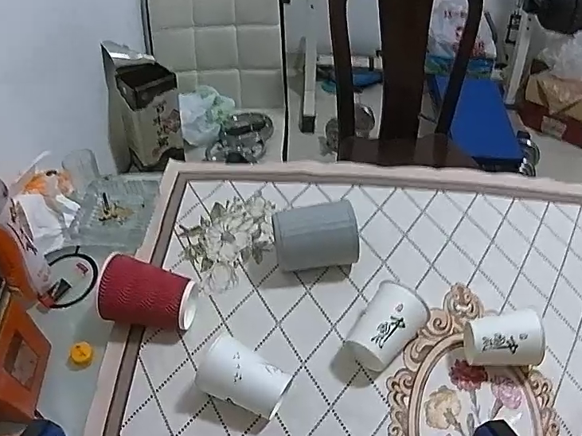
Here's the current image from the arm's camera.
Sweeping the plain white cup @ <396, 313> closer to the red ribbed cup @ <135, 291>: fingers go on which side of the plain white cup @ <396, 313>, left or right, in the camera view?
Right
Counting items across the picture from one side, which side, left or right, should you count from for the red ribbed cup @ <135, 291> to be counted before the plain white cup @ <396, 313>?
Left
